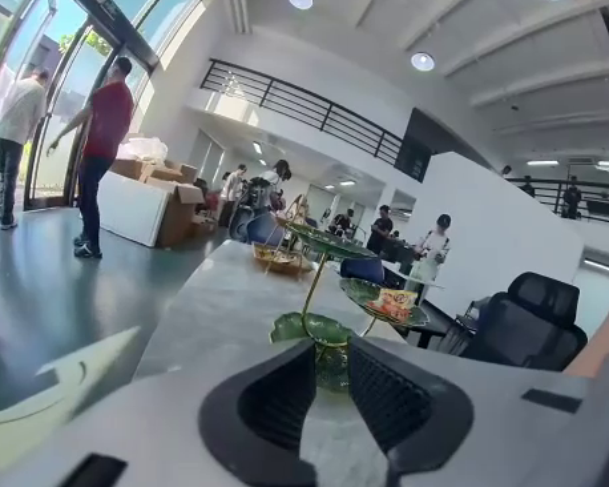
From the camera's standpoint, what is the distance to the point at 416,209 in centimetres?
474.5

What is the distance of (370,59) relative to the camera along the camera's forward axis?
153.46 inches

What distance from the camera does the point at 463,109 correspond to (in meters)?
4.357

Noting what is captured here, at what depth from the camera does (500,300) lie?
27.38 inches

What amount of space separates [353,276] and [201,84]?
16.893ft

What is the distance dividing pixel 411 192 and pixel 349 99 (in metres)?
2.918

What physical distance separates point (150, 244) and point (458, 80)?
26.124 ft

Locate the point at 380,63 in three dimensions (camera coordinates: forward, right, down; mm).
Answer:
(3937, 1852, -4742)

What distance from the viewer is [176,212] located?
242.3 cm

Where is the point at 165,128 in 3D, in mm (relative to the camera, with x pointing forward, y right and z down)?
(3389, -2865, -2296)

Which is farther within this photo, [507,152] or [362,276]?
[507,152]

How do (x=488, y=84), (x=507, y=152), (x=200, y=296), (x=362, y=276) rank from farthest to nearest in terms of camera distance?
(x=507, y=152) > (x=488, y=84) > (x=362, y=276) > (x=200, y=296)

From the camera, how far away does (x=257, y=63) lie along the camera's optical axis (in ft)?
12.216

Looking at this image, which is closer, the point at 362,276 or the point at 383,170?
the point at 362,276

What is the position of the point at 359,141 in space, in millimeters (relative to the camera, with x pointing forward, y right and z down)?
(4466, 1303, -2503)

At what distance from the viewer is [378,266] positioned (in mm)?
1906

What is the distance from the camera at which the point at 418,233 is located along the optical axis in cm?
447.6

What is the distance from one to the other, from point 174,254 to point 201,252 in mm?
437

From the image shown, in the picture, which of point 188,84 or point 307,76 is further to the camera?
point 307,76

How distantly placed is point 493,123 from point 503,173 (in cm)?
192.7

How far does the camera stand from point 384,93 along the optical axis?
423.1 cm

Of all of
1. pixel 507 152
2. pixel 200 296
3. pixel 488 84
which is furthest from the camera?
pixel 507 152

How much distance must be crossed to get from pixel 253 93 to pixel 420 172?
503.4 centimetres
